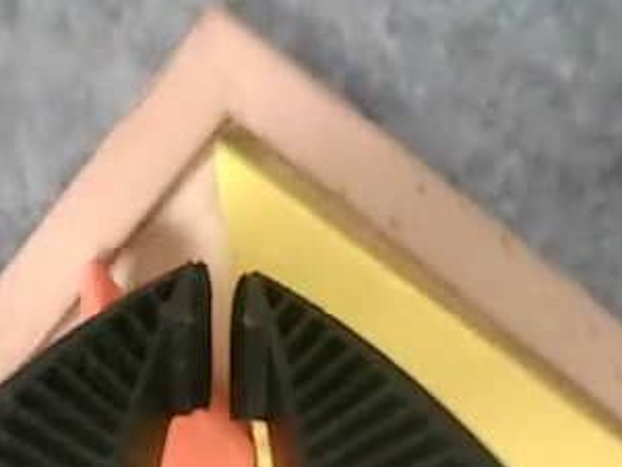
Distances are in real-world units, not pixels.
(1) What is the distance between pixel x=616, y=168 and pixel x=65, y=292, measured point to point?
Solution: Roughly 7.9 cm.
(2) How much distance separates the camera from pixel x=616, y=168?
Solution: Roughly 13.4 cm.
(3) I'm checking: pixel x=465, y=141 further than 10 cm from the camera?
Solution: Yes.
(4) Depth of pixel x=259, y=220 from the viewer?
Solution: Roughly 12.8 cm.
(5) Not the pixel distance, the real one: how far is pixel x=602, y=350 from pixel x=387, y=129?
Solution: Roughly 4.3 cm.
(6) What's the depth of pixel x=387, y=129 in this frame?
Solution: Roughly 13.1 cm.
